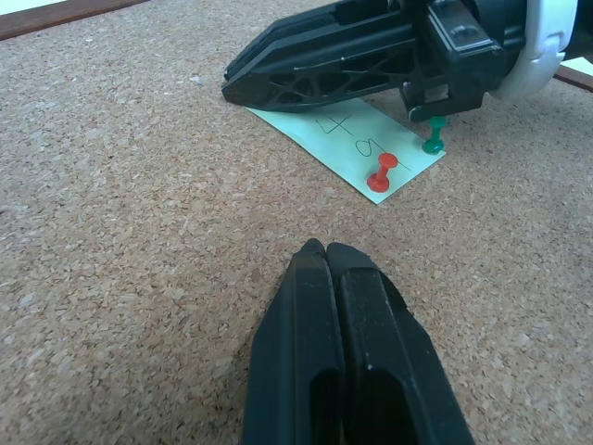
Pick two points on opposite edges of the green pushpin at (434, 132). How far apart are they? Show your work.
Real size: about 1.5 cm
Endpoints: (432, 154), (436, 117)
Size in the image = sqrt((436 - 432)^2 + (154 - 117)^2) = 37 px
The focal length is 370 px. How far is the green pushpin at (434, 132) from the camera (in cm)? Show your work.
Distance from the camera = focal length * real size / size in the image = 370 * 1.5 / 37 = 15.0 cm
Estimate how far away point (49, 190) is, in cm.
11.0
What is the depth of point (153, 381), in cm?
8.1
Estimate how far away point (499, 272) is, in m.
0.115
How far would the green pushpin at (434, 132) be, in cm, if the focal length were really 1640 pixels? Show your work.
Distance from the camera = focal length * real size / size in the image = 1640 * 1.5 / 37 = 66.5 cm
